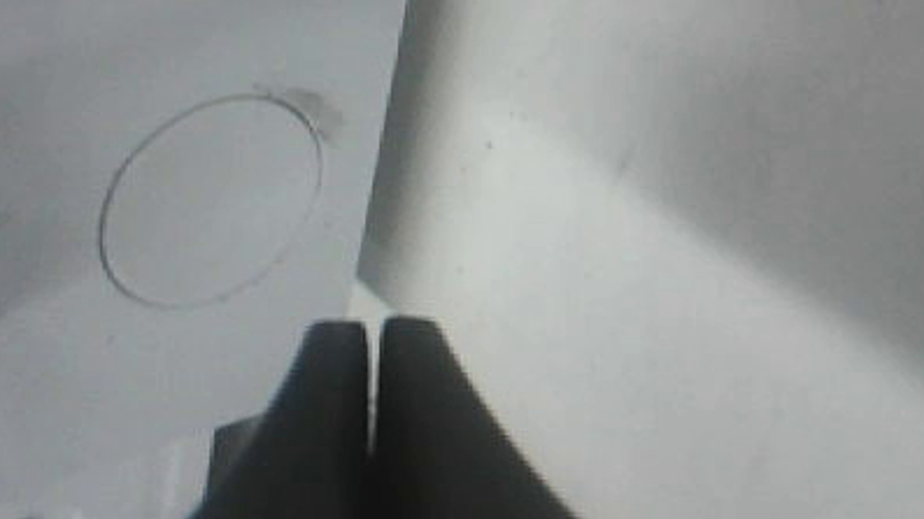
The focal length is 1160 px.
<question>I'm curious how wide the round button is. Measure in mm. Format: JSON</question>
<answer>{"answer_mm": 35}</answer>
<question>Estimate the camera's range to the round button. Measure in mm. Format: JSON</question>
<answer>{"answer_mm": 163}</answer>
